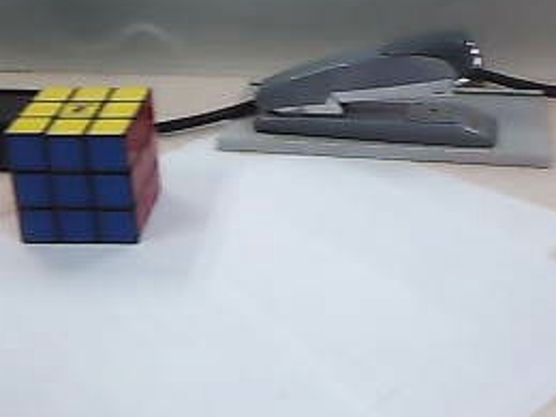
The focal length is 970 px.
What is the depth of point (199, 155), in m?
0.54
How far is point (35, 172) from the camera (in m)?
0.45
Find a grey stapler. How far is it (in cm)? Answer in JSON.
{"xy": [383, 95], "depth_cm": 53.5}
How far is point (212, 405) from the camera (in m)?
0.35
